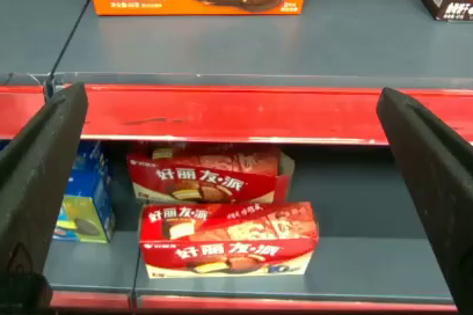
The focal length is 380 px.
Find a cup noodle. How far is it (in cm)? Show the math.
Location: (241, 240)
Endpoints: (141, 241), (318, 238)
Size in the image = √((318 − 141)² + (241 − 238)²) = 177 px
Physical size ≈ 23.3 cm
Distance from the camera = focal length × physical size ÷ size in the image = 380 × 23.3 ÷ 177 = 50.0 cm
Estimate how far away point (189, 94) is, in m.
0.26
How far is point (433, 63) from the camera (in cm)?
27.2
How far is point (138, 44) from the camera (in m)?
0.29
